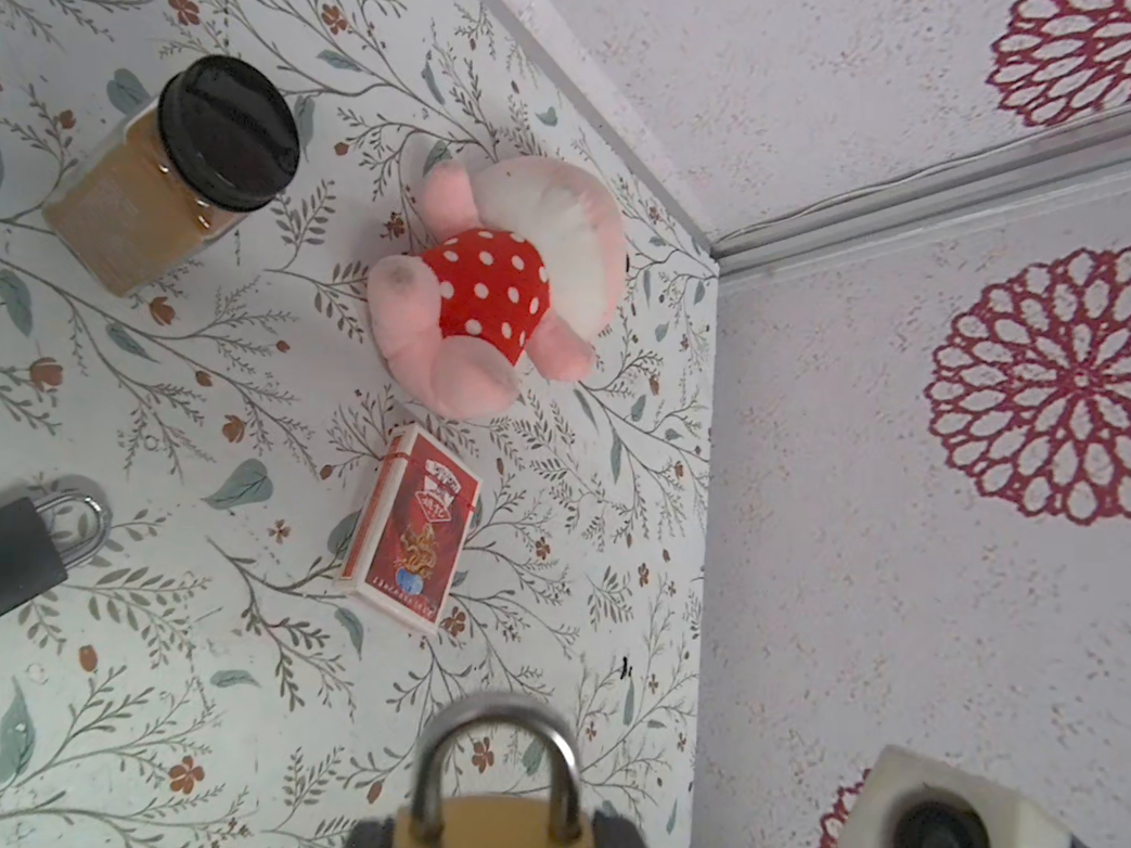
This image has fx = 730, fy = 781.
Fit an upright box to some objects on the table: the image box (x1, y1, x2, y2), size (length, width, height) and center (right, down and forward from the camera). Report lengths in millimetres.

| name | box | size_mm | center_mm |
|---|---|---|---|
| jar with black lid | [43, 55, 299, 295] | [45, 40, 106] | [-147, -77, 251] |

